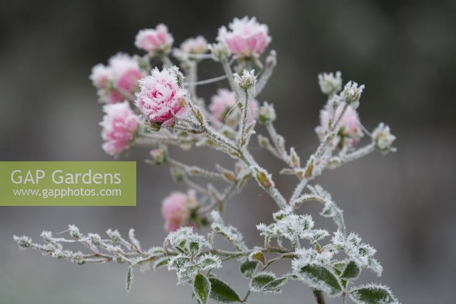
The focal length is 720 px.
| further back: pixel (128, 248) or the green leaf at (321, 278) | Pixel (128, 248). |
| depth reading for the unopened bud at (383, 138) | 17.4 inches. |
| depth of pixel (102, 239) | 14.7 inches. |
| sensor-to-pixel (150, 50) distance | 19.8 inches. |
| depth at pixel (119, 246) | 14.9 inches. |
